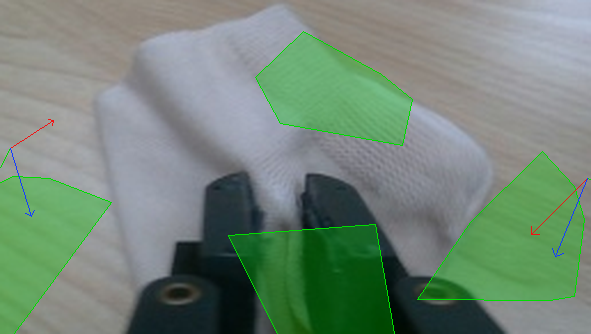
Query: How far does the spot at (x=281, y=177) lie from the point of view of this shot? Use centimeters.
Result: 9.5 centimeters
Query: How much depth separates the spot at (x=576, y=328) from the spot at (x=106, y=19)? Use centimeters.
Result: 3.6 centimeters
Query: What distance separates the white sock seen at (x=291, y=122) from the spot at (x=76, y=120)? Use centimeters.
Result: 7.1 centimeters
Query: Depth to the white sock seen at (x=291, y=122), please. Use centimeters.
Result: 9.9 centimeters
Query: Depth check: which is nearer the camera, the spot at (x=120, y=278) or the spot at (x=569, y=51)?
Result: the spot at (x=120, y=278)
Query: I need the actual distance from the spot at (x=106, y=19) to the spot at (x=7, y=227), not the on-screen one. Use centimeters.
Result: 7.2 centimeters
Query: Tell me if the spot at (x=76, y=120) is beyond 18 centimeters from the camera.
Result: no
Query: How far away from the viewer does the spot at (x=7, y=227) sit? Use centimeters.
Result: 12.0 centimeters
